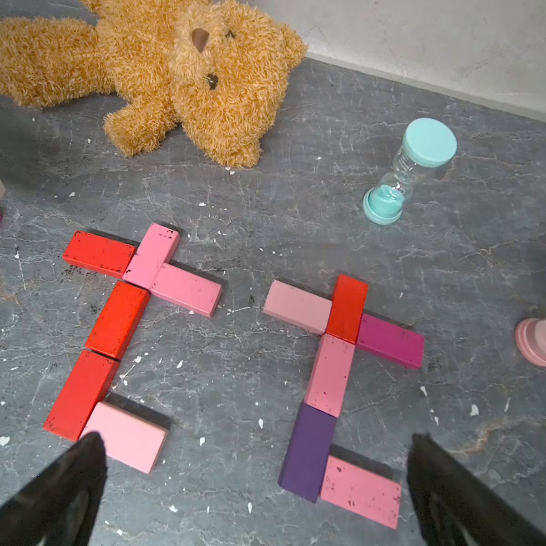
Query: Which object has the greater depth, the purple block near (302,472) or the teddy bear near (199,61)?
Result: teddy bear
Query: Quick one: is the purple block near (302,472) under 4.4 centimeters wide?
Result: yes
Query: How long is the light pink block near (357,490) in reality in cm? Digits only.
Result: 6.1
